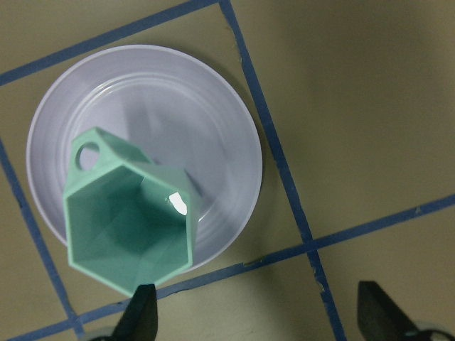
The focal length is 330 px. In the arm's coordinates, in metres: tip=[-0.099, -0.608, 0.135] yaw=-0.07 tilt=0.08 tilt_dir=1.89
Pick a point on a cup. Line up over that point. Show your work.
Cup: at (128, 220)
Where the gripper would land: (248, 227)
Gap right in the image ≈ -0.103 m
Gap up in the image ≈ 0.013 m
Image right, in the arm's axes = (cos(yaw), sin(yaw)) = (cos(-0.07), sin(-0.07)) = (0.998, -0.070)
Image up, in the arm's axes = (-sin(yaw), cos(yaw)) = (0.070, 0.998)
Move = gap right * image right + gap up * image up = -0.103 * (0.998, -0.070) + 0.013 * (0.070, 0.998) = (-0.102, 0.020) m
Goal = tip + move = (-0.099, -0.608) + (-0.102, 0.020) = (-0.201, -0.588) m
Length of the move = sqrt((-0.102)^2 + 0.020^2) = 0.104 m
Lined up before the move (within 0.02 m)? 0.104 >= 0.02, so no
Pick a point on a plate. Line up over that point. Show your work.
Plate: at (213, 121)
Where the gripper would land: (248, 227)
Gap right in the image ≈ -0.030 m
Gap up in the image ≈ 0.097 m
Image right, in the arm's axes = (cos(yaw), sin(yaw)) = (cos(-0.07), sin(-0.07)) = (0.998, -0.070)
Image up, in the arm's axes = (-sin(yaw), cos(yaw)) = (0.070, 0.998)
Move = gap right * image right + gap up * image up = -0.030 * (0.998, -0.070) + 0.097 * (0.070, 0.998) = (-0.023, 0.099) m
Goal = tip + move = (-0.099, -0.608) + (-0.023, 0.099) = (-0.122, -0.509) m
Length of the move = sqrt((-0.023)^2 + 0.099^2) = 0.102 m
Lined up before the move (within 0.02 m)? 0.102 >= 0.02, so no
